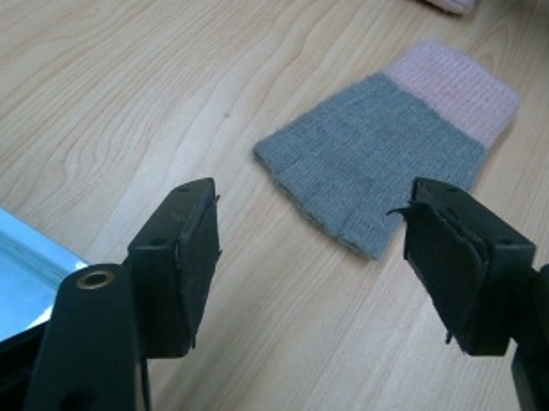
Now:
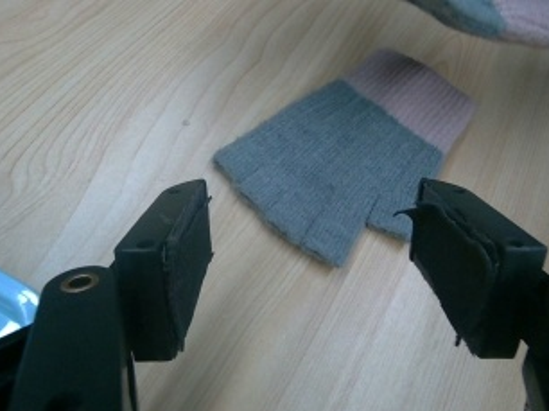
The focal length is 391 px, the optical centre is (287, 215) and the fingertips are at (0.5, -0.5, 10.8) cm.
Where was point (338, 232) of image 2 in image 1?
[375, 225]
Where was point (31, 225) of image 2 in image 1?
[82, 210]
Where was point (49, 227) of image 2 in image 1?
[98, 212]
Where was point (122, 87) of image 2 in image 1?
[167, 79]
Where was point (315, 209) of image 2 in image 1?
[353, 201]
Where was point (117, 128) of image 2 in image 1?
[162, 119]
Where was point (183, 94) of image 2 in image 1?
[225, 87]
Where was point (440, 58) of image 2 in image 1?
[484, 51]
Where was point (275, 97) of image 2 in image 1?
[314, 91]
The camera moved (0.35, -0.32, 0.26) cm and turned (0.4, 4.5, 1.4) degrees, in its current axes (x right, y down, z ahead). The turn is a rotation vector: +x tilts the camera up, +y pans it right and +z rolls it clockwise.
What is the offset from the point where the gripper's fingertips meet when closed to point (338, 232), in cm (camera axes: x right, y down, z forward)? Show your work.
In image 1: (375, 225)
Lens distortion: small
Without the rotation = (375, 225) rotated by (-0.4, -4.5, -1.4) degrees = (343, 226)
Shift in y = 226 - 232 = -6 px, too small to triangulate
Estimated depth: about 21.1 cm
Right of the camera = (x - centre x) * depth / focal length = (338 - 287) * 21.1 / 391 = 2.8 cm
Down from the camera = (y - centre y) * depth / focal length = (232 - 215) * 21.1 / 391 = 0.9 cm
From the fingertips = (right, down, depth) - fingertips = (2.8, 0.9, 21.1) - (0.5, -0.5, 10.8) = (2.3, 1.4, 10.3) cm
Would the fingertips close on that exact spot? no
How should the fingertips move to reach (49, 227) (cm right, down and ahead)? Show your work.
In image 1: (98, 212)
Lens distortion: small
Without the rotation = (98, 212) rotated by (-0.4, -4.5, -1.4) degrees = (59, 220)
Shift in x = 59 - 49 = 10 px
Pixels from centre = 59 - 287 = -228 px
Depth = (focal length * move right - pixels from centre * move ahead) / shift = (391 * 0.35 - (-228) * 0.26) / 10 = (136.85 - (-59.28)) / 10 = 196.13 / 10 = 19.6 cm
Right of the camera = (x - centre x) * depth / focal length = (49 - 287) * 19.6 / 391 = -11.9 cm
Down from the camera = (y - centre y) * depth / focal length = (227 - 215) * 19.6 / 391 = 0.6 cm
From the fingertips = (right, down, depth) - fingertips = (-11.9, 0.6, 19.6) - (0.5, -0.5, 10.8) = (-12.4, 1.1, 8.8) cm
Would the fingertips close on that exact spot? no
